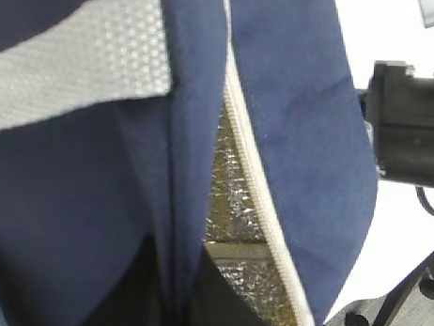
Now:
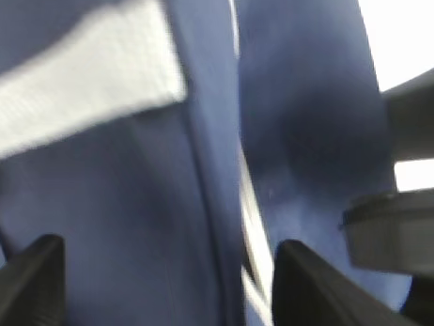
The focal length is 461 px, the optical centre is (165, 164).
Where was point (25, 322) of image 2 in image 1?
on the gripper
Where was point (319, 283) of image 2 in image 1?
on the gripper
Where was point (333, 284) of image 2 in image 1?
on the gripper
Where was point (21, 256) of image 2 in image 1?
on the gripper
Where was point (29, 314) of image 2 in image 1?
on the gripper
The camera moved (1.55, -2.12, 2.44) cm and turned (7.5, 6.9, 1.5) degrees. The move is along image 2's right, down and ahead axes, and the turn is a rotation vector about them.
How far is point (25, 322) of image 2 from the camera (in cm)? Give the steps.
Match in image 1: it moves with the camera, so can't triangulate
Depth by eye ≈ 9.1 cm
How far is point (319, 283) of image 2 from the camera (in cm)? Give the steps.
Match in image 1: it moves with the camera, so can't triangulate
Depth by eye ≈ 9.4 cm
